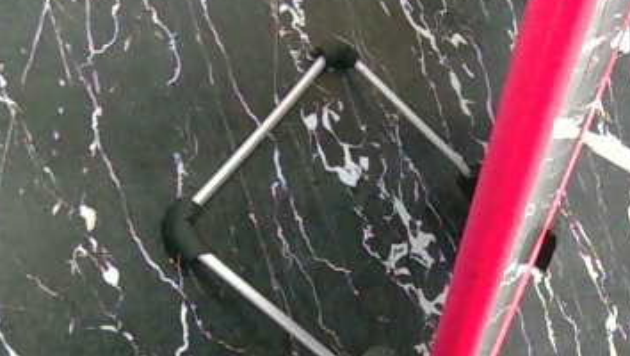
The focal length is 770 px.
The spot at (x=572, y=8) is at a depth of 80 millimeters.
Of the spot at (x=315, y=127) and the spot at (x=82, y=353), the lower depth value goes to the spot at (x=82, y=353).
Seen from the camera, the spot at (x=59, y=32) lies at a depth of 308 millimeters.
